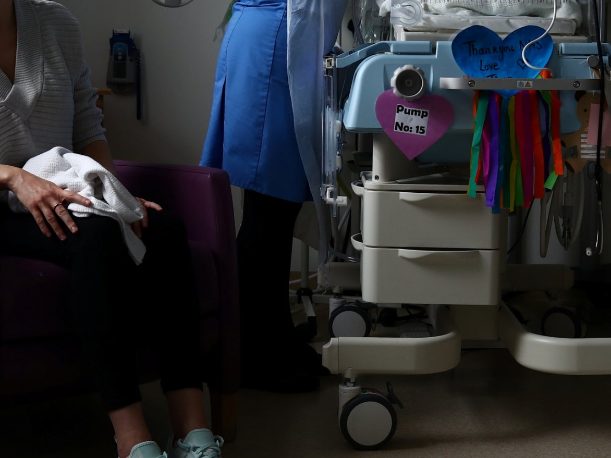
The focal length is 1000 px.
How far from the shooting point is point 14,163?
1.88 meters

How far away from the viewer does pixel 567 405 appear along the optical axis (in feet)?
7.46

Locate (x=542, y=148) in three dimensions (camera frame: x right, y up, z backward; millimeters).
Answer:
(450, 152, -1894)

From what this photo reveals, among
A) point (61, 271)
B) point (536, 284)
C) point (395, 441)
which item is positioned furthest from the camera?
point (536, 284)

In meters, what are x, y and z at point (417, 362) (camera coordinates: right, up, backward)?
(0.22, -0.27, -2.03)

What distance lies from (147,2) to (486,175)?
1595 mm

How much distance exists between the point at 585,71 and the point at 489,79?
199 millimetres

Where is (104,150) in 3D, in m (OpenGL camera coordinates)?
(-0.41, 0.16, -2.07)

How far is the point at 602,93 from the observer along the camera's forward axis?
1859 millimetres

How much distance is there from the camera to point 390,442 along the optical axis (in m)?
2.04

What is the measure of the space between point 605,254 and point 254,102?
1.55 m

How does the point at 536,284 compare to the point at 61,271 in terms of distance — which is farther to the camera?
the point at 536,284

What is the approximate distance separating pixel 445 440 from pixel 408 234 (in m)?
0.44

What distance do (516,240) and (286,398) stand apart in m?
0.86

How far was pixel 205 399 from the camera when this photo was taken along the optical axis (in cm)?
231

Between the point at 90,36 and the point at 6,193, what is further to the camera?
the point at 90,36

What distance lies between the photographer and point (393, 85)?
1840mm

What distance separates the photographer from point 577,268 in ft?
9.91

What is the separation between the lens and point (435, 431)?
212 centimetres

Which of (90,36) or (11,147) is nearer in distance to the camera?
(11,147)

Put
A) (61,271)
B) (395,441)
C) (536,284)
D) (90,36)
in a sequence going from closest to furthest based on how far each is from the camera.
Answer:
(61,271), (395,441), (536,284), (90,36)

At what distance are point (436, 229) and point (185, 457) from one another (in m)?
0.64

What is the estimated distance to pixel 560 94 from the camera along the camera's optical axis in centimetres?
190
